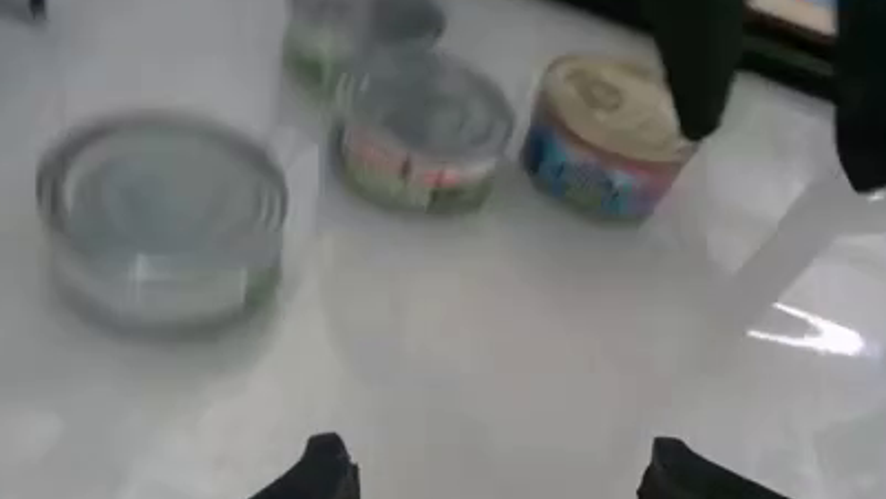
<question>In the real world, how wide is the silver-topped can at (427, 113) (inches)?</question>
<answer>Probably around 3.1in.</answer>
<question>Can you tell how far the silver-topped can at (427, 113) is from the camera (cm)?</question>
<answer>Depth: 32.4cm.</answer>
